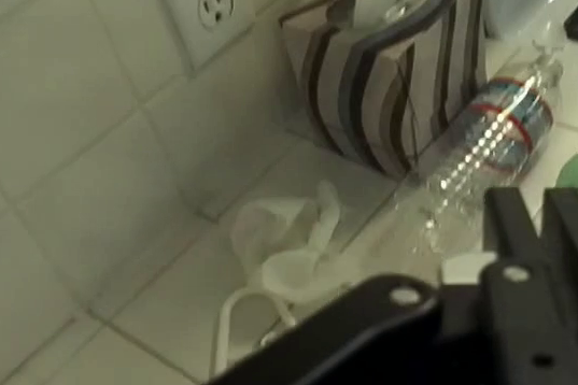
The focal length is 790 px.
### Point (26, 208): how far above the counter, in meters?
Measured up from the counter, point (26, 208) is at 0.108 meters.

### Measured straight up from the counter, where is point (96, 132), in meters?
Point (96, 132) is 0.123 meters above the counter.

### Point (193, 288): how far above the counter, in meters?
Point (193, 288) is 0.000 meters above the counter.

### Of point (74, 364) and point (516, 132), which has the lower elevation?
The one that's lower is point (74, 364).

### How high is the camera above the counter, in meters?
The lens's height over the counter is 0.450 meters.

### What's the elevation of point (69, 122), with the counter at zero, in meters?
Measured up from the counter, point (69, 122) is at 0.143 meters.

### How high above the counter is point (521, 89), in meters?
Measured up from the counter, point (521, 89) is at 0.062 meters.

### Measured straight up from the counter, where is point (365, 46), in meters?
Measured up from the counter, point (365, 46) is at 0.134 meters.

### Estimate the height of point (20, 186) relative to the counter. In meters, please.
Point (20, 186) is 0.124 meters above the counter.

